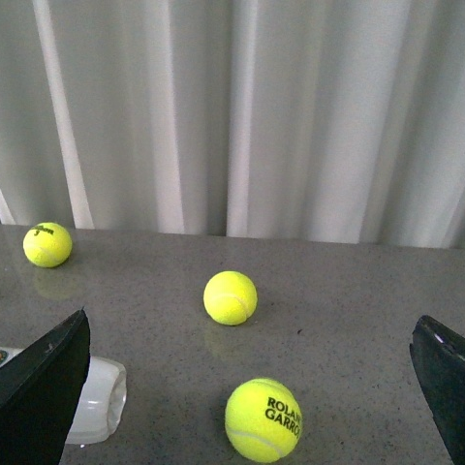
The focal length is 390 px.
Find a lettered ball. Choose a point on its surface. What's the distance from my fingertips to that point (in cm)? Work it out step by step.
Where the fingertips would meet: pixel (242, 323), depth ≈ 10.0 cm
Lettered ball: pixel (47, 242), depth ≈ 57.0 cm
Forward = object depth - fingertip depth = 57.0 - 10.0 = 47.0 cm
Right of the fingertips ≈ -25.2 cm
Down from the fingertips ≈ -1.4 cm
Straight-line distance = sqrt(forward^2 + right^2 + down^2) = sqrt(47.0^2 + (-25.2)^2 + (-1.4)^2) = 53.3 cm
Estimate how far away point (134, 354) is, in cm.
45.5
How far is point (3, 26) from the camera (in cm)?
56.0
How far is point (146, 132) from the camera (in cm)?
62.3
